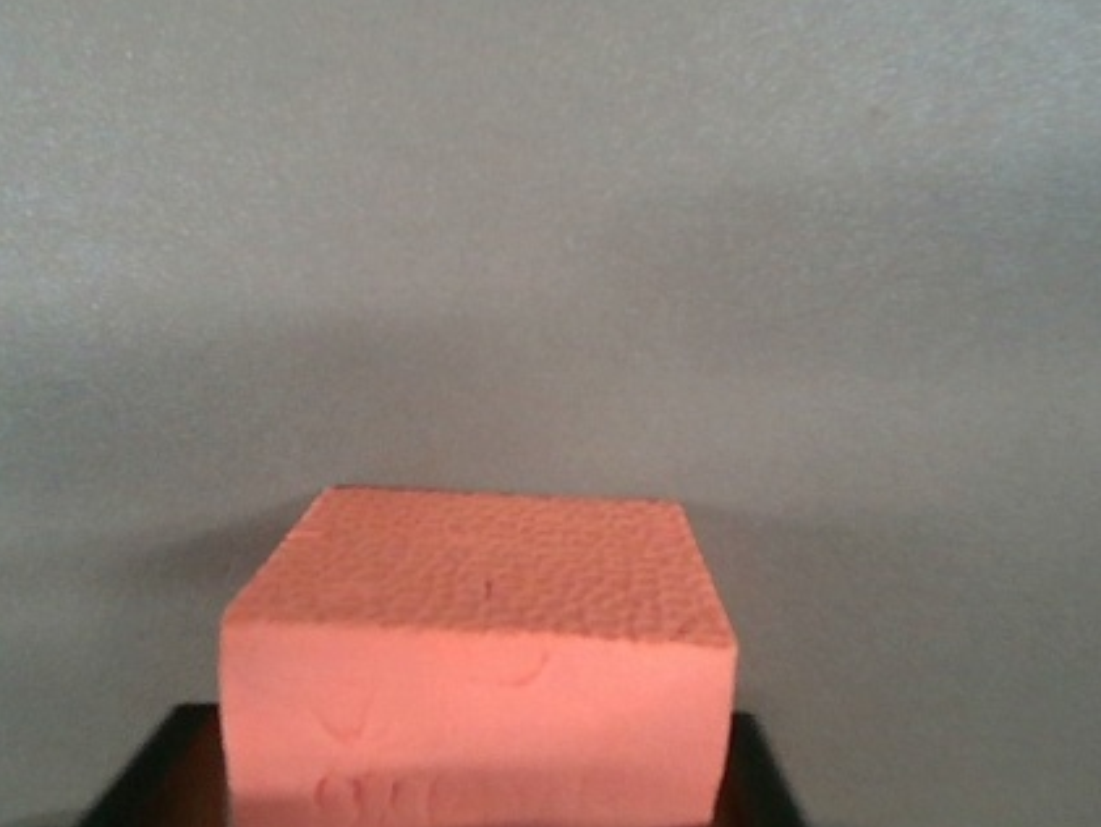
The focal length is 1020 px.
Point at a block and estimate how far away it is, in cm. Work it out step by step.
Pixel: (477, 689)
Endpoints: (226, 753), (723, 753)
Size in pixels = 723 - 226 = 497 px
Physical size ≈ 5.7 cm
Distance = focal length * physical size / size in pixels = 1020 * 5.7 / 497 = 11.7 cm
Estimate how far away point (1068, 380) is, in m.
0.162
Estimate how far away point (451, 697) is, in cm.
11.5
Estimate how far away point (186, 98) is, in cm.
15.7
